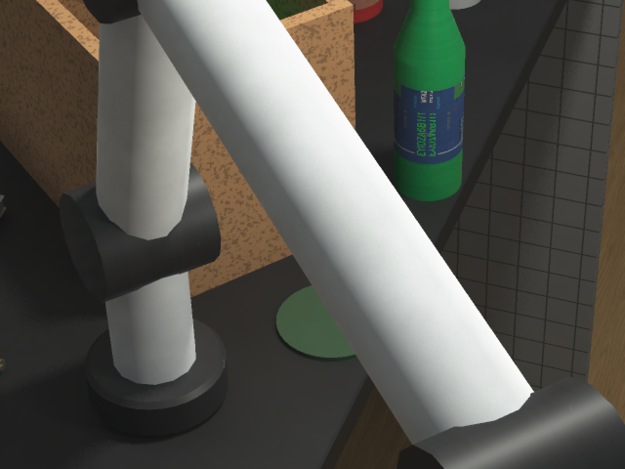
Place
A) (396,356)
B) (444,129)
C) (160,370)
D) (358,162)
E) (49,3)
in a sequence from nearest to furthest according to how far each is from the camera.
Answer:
1. (396,356)
2. (358,162)
3. (160,370)
4. (49,3)
5. (444,129)

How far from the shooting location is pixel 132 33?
103.4 centimetres

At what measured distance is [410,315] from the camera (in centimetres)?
83.8

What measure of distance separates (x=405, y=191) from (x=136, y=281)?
14.65 inches

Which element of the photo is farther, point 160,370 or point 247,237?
point 247,237

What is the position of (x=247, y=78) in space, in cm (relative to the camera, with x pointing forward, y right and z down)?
(91.7, -3.4, -8.2)

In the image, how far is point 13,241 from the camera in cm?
148.5

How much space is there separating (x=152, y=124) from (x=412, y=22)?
384 millimetres

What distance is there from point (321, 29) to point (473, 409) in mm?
590

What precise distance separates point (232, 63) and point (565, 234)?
146.5cm

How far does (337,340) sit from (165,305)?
0.582ft

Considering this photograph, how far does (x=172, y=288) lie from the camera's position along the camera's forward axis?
1.24m

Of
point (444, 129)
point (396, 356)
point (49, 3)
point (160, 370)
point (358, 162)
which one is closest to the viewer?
point (396, 356)

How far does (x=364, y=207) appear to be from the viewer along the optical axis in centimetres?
87.1

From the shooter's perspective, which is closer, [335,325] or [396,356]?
[396,356]

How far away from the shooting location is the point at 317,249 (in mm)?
872

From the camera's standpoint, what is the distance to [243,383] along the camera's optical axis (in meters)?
1.34

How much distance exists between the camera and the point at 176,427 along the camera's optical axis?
1.29m

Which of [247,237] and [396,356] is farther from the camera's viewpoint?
[247,237]

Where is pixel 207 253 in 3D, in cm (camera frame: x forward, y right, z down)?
(123.1, -7.4, 1.4)

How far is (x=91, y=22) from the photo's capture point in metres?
1.58

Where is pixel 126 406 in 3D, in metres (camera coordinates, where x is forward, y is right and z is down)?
(1.278, -0.137, 0.127)

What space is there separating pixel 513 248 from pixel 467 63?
737mm
